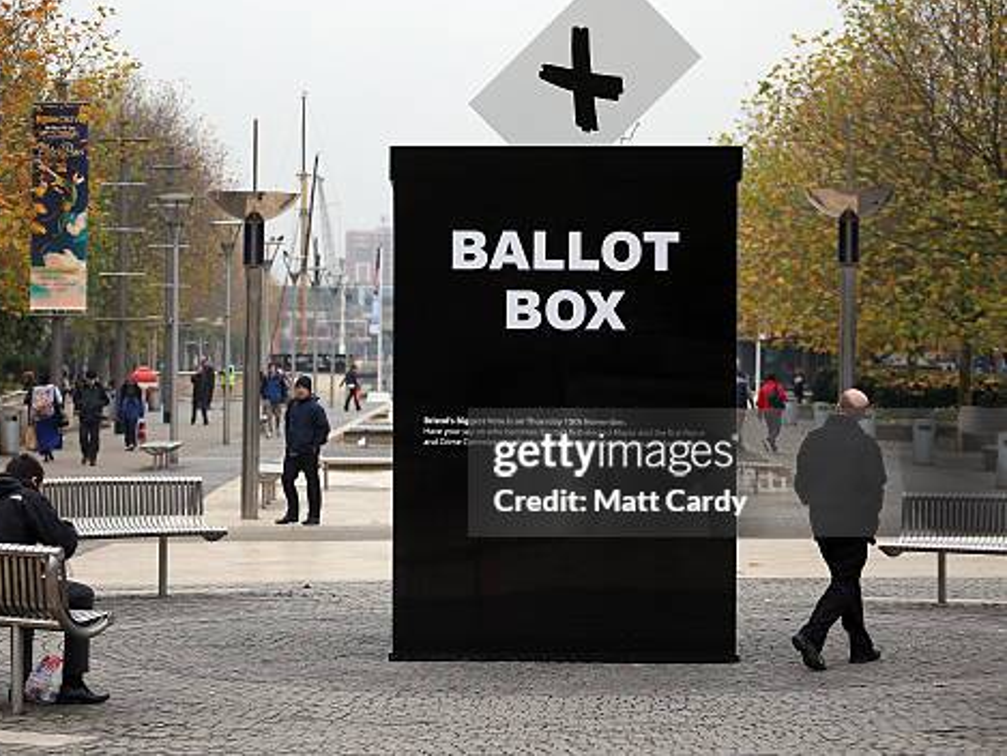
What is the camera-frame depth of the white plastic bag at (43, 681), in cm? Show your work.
Edge pixels: (47, 653), (47, 703)
Real size across the view ≈ 26.4 cm
Apparent size = 703 - 653 = 50 px
Focal length ≈ 2420 px
Depth = focal length × real size / apparent size = 2420 × 26.4 / 50 = 1277.8 cm
